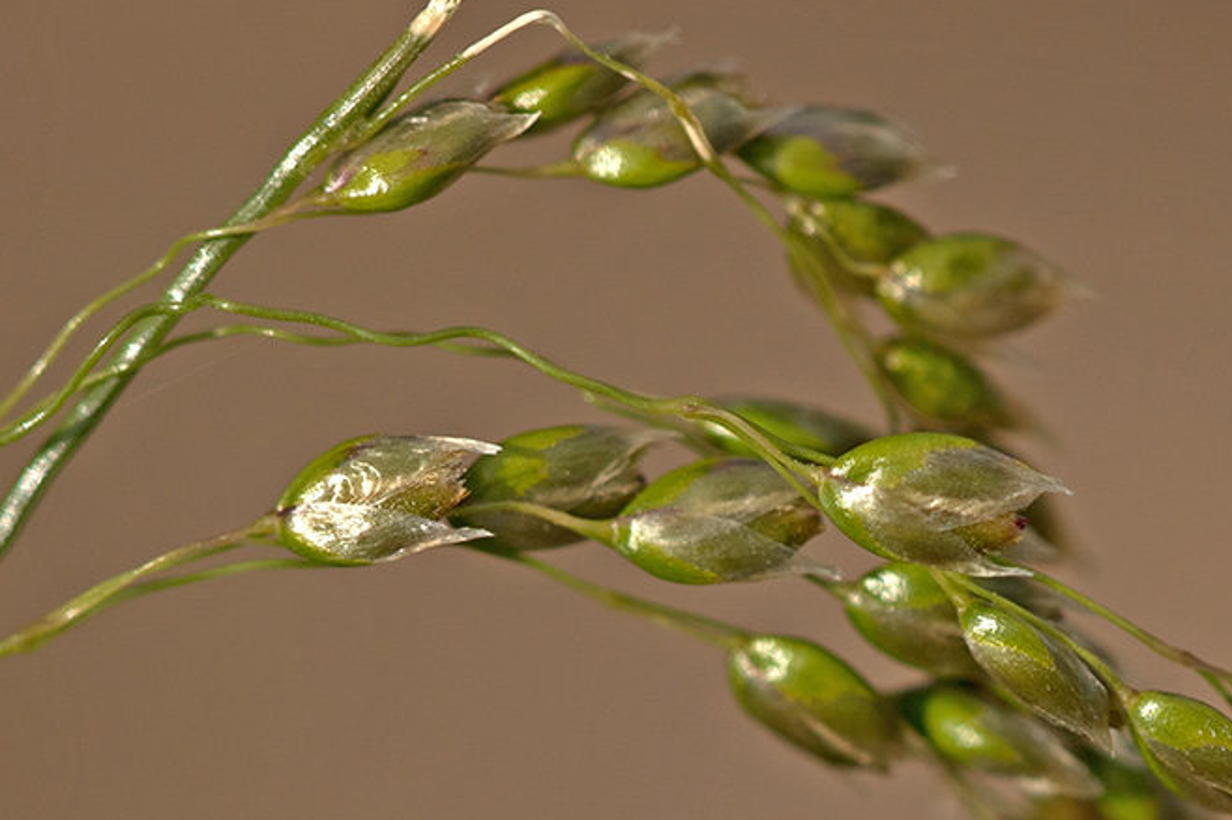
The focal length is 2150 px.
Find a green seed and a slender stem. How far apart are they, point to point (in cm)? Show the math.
Green seed: pixel (933, 498), depth ≈ 3.3 cm
Slender stem: pixel (549, 367), depth ≈ 3.3 cm
Offset across the image ≈ 0.6 cm
Depth offset = 3.3 - 3.3 = 0.0 cm
Distance = sqrt(offset across the image^2 + depth offset^2) = sqrt(0.6^2 + 0.0^2) = 0.6 cm
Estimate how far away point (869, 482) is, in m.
0.034
